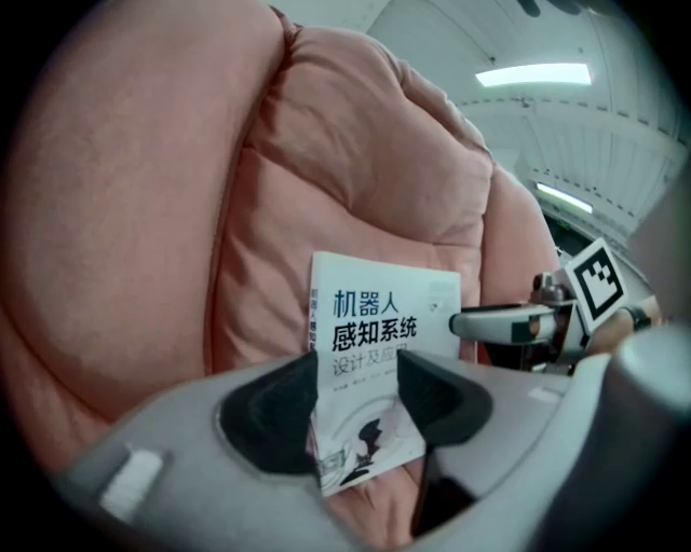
[request] Say which is nearer to the lens: point (243, 333) or point (371, 264).
[reply] Point (243, 333).
[request] how much farther is point (416, 237) compared to point (326, 356)
[reply] Roughly 6.5 cm.
[request] Estimate the distance from the camera to point (238, 318).
[reply] Roughly 8.8 cm.
